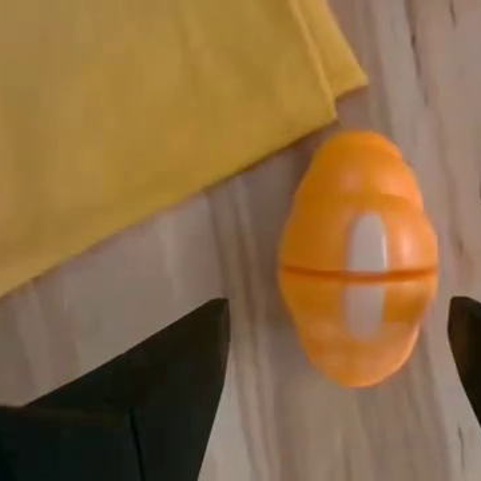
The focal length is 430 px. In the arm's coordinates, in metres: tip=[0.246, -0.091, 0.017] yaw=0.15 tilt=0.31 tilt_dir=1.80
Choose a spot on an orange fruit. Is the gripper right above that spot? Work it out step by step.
Orange fruit: at (358, 254)
Going straight down, the gripper lands at: (345, 315)
Offset right in the image ≈ 0.002 m
Offset up in the image ≈ 0.015 m
Image right, in the arm's axes = (cos(yaw), sin(yaw)) = (cos(0.15), sin(0.15)) = (0.989, 0.149)
Image up, in the arm's axes = (-sin(yaw), cos(yaw)) = (-0.149, 0.989)
Move = offset right · image right + offset up · image up = 0.002 · (0.989, 0.149) + 0.015 · (-0.149, 0.989) = (0.000, 0.015) m
Goal = tip + move = (0.246, -0.091) + (0.000, 0.015) = (0.246, -0.076) m
Distance to move = √(0.000² + 0.015²) = 0.015 m
Lined up (within 0.02 m)? 0.015 < 0.02, so yes
